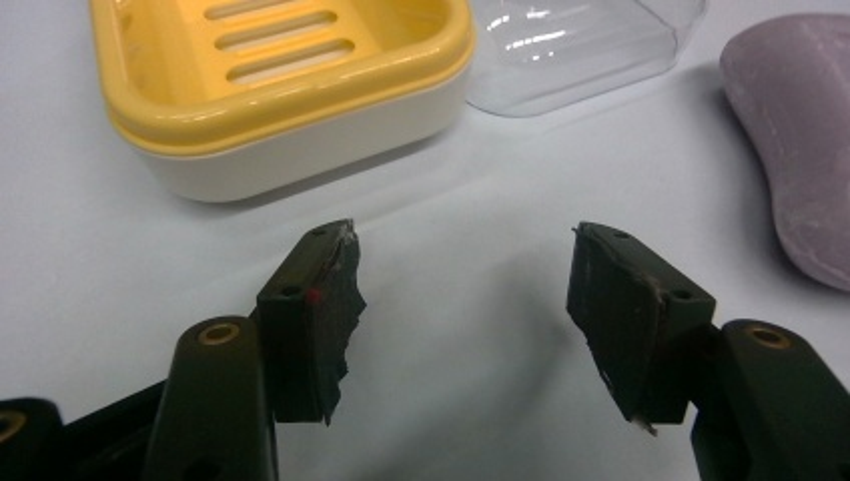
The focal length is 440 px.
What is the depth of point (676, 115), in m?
0.149
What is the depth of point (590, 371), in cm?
10.7
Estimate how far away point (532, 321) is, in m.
0.113
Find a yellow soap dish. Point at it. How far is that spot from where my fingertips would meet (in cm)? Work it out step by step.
Where the fingertips would meet: at (462, 269), depth ≈ 11.4 cm
Yellow soap dish: at (271, 83), depth ≈ 9.7 cm
Forward = object depth − fingertip depth = 9.7 − 11.4 = -1.7 cm
Right of the fingertips ≈ -4.4 cm
Down from the fingertips ≈ -4.3 cm
Total distance = √(forward² + right² + down²) = √((-1.7)² + (-4.4)² + (-4.3)²) = 6.4 cm
